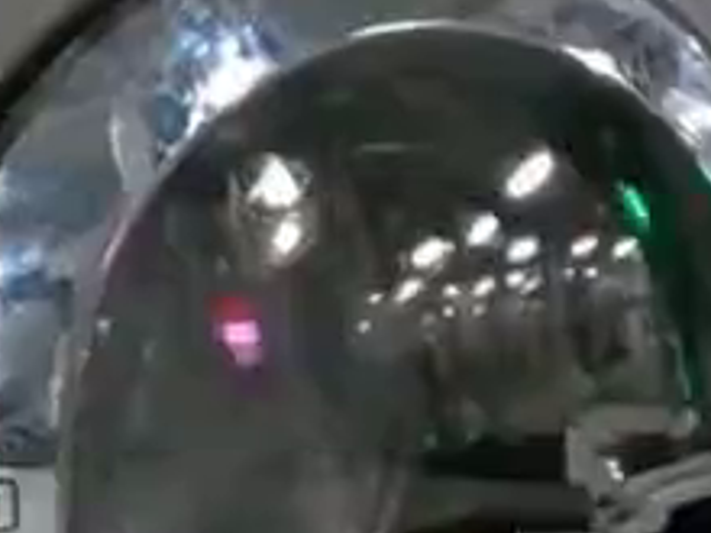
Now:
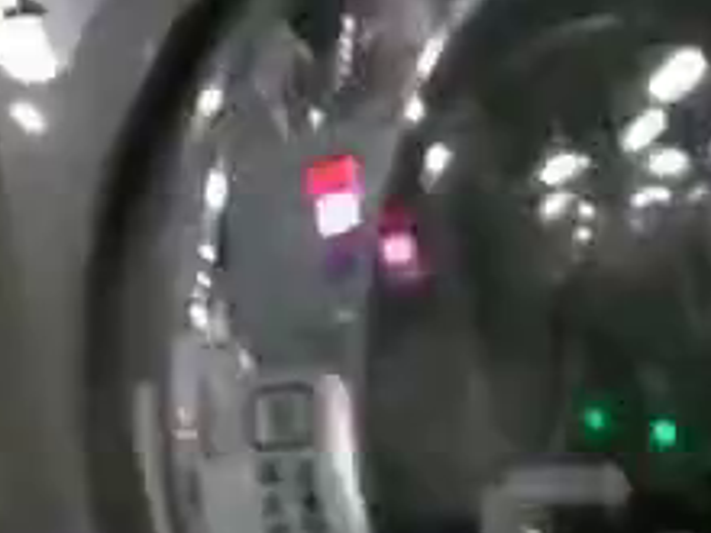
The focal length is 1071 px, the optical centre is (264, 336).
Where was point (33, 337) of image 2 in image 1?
out of view
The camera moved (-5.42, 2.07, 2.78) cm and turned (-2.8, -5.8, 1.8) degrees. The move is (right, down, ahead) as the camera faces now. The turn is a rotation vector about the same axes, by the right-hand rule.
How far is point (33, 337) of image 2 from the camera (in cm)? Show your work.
In image 1: out of view, so can't triangulate
Estimated depth: about 44.8 cm
